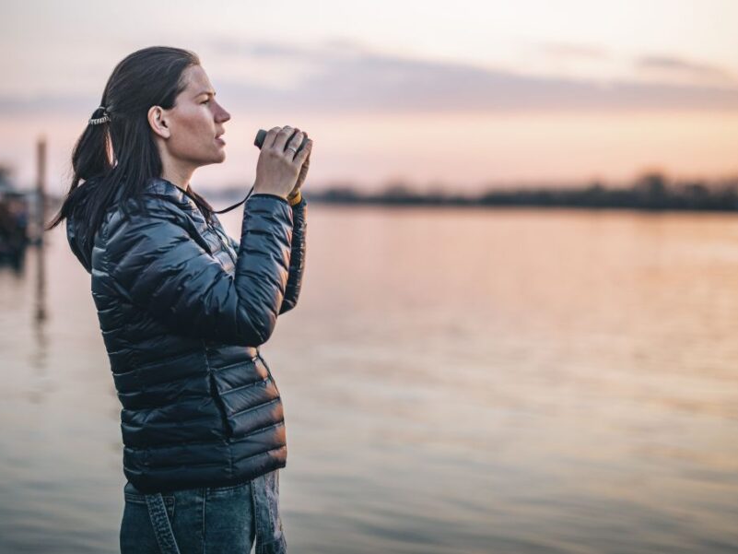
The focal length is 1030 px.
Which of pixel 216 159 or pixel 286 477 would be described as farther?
pixel 286 477

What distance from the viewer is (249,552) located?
2673 mm

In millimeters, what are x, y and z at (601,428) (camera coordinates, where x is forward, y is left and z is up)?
(13426, -3003, -1955)

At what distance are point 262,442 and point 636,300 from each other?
1404 inches

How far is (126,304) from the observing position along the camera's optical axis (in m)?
2.55

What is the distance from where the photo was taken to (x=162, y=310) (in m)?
2.46

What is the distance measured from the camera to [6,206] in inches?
2138

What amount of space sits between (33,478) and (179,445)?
7233 mm

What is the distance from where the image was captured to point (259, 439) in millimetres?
2588

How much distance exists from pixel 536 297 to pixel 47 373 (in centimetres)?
2413

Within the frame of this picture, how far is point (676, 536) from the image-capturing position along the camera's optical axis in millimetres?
8633

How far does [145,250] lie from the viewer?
246 centimetres

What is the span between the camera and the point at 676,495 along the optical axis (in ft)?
32.8

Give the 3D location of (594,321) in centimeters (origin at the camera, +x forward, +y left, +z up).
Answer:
(2955, -643, -126)

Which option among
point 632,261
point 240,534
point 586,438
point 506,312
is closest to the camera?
point 240,534

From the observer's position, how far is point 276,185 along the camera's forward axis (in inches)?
101

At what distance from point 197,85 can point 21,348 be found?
55.5ft

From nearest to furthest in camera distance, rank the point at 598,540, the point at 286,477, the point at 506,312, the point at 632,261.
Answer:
the point at 598,540
the point at 286,477
the point at 506,312
the point at 632,261

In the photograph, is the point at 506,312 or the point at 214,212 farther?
the point at 506,312

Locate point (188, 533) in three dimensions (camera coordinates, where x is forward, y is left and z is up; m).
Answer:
(2.59, 0.46, -0.65)

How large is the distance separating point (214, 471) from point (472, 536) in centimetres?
617

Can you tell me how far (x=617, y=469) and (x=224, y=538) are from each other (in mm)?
9061

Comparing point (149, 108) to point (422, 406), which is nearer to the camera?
point (149, 108)
